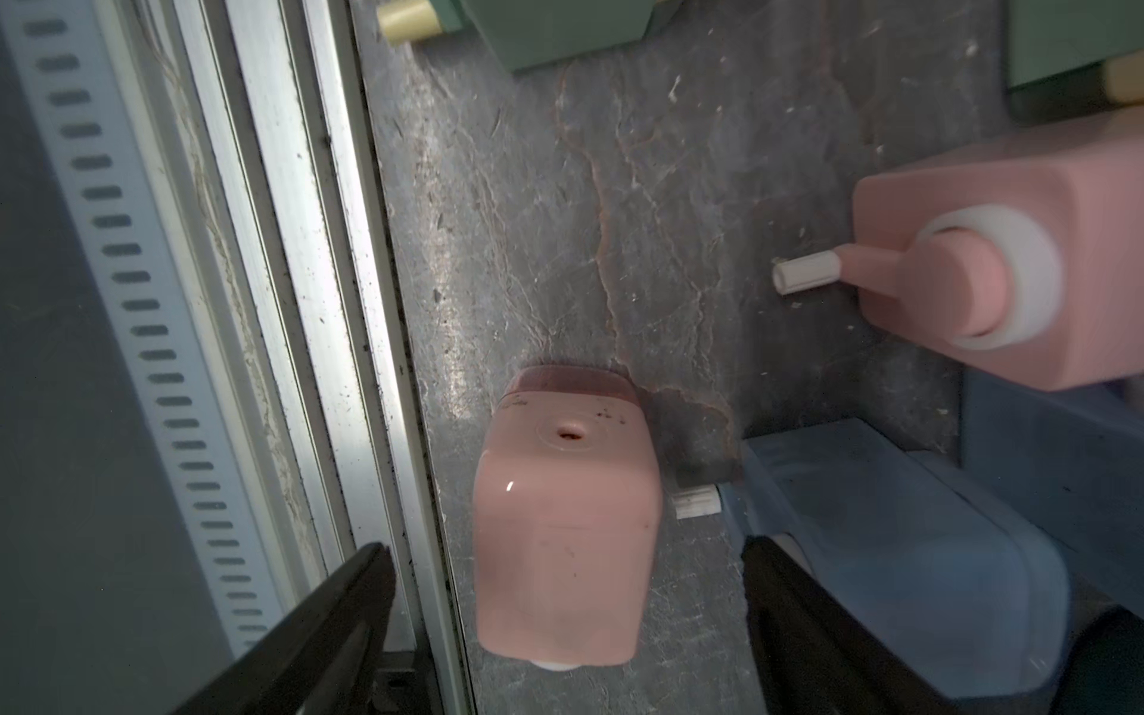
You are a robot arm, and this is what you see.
The z-distance from the camera to the pink sharpener is 4 in.
Side to side, the width of the pink sharpener is about 2 in.
